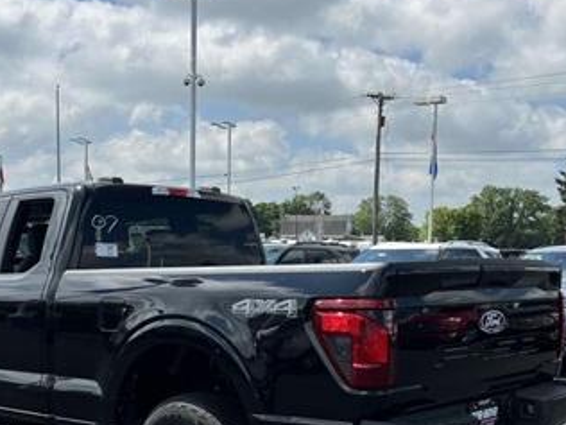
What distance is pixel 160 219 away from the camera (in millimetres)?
5980

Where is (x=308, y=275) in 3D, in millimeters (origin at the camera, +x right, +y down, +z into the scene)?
(120, 294, 4259)

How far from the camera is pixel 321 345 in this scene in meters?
4.15

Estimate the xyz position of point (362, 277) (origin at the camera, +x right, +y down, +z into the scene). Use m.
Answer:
(0.36, 0.29, 4.14)

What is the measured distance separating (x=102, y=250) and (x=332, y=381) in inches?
82.6

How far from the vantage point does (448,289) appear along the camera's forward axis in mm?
4482

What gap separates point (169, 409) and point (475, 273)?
5.68ft

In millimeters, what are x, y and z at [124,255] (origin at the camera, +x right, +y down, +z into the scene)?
(-1002, 272, 5724)

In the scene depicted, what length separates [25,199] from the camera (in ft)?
19.6

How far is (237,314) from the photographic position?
14.5 ft

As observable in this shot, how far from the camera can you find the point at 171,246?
19.6 ft

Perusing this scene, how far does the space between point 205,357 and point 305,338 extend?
0.85 meters

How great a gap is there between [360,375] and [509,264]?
4.50 ft

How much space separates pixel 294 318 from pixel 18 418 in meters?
2.30

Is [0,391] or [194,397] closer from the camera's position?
[194,397]

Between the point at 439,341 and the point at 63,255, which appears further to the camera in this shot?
the point at 63,255

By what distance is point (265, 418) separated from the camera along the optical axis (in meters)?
4.28

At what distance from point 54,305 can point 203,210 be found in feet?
4.47

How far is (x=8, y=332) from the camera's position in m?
5.62

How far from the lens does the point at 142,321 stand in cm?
482

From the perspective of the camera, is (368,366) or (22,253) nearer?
(368,366)
